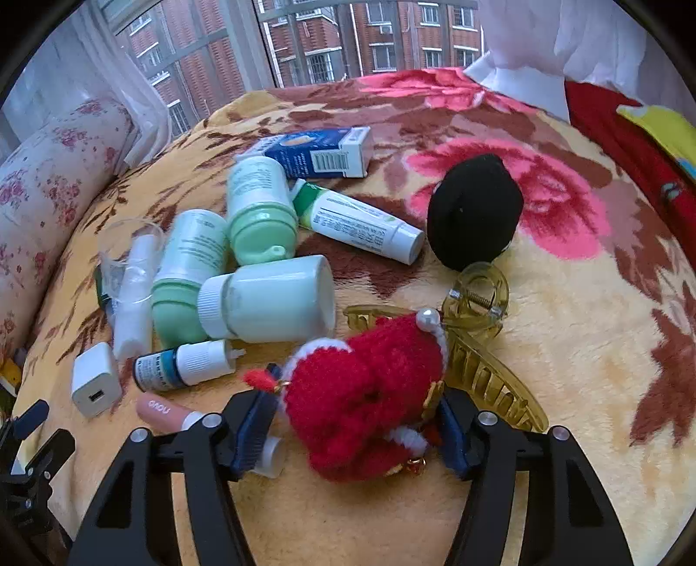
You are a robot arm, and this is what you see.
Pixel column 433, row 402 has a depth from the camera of 81 mm.
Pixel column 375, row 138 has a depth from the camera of 249 mm.
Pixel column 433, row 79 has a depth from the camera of 336 mm.
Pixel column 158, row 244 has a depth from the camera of 182 mm.
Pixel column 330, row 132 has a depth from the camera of 203 mm.
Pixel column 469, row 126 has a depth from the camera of 250 mm.
